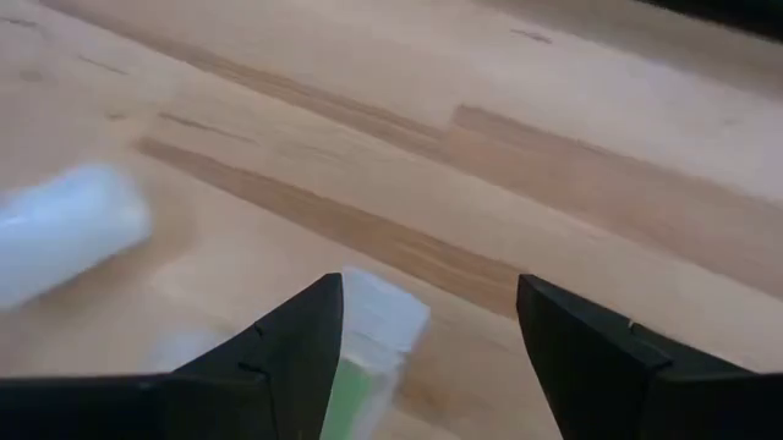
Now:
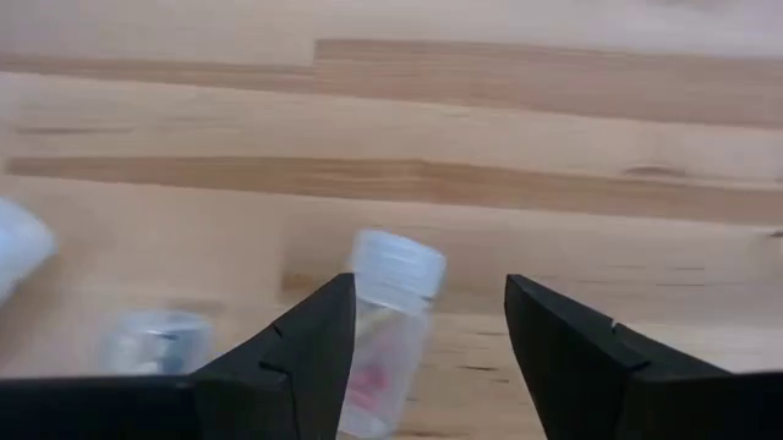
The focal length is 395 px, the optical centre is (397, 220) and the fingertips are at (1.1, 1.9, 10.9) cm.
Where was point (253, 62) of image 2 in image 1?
[388, 110]
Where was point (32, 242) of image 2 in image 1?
[131, 221]
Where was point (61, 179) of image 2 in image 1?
[176, 169]
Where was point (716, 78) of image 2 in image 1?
out of view
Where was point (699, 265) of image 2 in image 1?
out of view
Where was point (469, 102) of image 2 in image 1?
[605, 224]
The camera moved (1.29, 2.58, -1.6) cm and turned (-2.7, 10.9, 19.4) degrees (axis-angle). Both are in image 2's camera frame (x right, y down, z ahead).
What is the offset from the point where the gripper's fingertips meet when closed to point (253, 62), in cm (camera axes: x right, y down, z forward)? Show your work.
Match in image 1: (388, 110)
Lens distortion: small
Without the rotation = (388, 110) rotated by (2.7, -10.9, -19.4) degrees = (271, 109)
Shift in y = 109 - 62 = 47 px
Pixels from centre = 109 - 220 = -111 px
Depth = (focal length × move down - pixels from centre × move ahead) / shift = (395 × 2.58 - (-111) × (-1.6)) / 47 = (1019.1 - 177.6) / 47 = 841.5 / 47 = 17.9 cm
Right of the camera = (x - centre x) × depth / focal length = (253 - 397) × 17.9 / 395 = -6.5 cm
Down from the camera = (y - centre y) × depth / focal length = (62 - 220) × 17.9 / 395 = -7.2 cm
Offset = (right, down, depth) - fingertips = (-6.5, -7.2, 17.9) - (1.1, 1.9, 10.9) = (-7.6, -9.1, 7.0) cm
Between the fingers? no
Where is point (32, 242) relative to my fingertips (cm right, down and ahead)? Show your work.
Match in image 1: (131, 221)
Lens distortion: small
Without the rotation = (131, 221) rotated by (2.7, -10.9, -19.4) degrees = (23, 318)
Shift in y = 318 - 242 = 76 px
Pixels from centre = 318 - 220 = 98 px
Depth = (focal length × move down - pixels from centre × move ahead) / shift = (395 × 2.58 - 98 × (-1.6)) / 76 = (1019.1 - (-156.8)) / 76 = 1175.9 / 76 = 15.5 cm
Right of the camera ≈ -14.6 cm
Down from the camera ≈ 0.9 cm
Offset = (right, down, depth) - fingertips = (-14.6, 0.9, 15.5) - (1.1, 1.9, 10.9) = (-15.7, -1.0, 4.6) cm
Between the fingers? no
